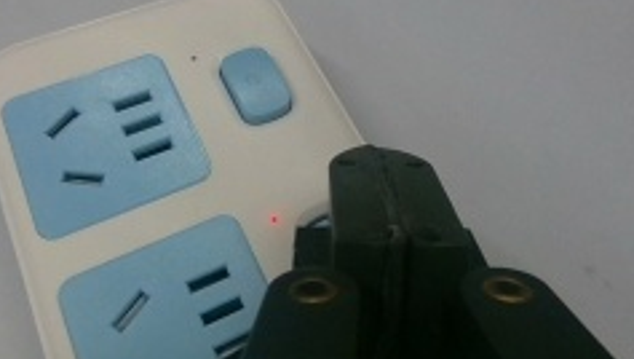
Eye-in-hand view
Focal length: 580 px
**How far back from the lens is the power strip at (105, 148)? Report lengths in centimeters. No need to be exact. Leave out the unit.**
12

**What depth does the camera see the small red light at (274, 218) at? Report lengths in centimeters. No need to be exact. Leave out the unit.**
11

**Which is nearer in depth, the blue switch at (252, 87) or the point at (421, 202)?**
point at (421, 202)

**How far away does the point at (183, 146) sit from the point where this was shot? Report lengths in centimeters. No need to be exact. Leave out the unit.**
12

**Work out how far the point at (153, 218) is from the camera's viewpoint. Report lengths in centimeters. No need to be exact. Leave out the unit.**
11

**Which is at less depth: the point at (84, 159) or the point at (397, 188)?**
point at (397, 188)

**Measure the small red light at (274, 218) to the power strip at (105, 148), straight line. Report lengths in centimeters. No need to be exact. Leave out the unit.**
4

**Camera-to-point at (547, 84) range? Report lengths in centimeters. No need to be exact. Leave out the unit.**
17

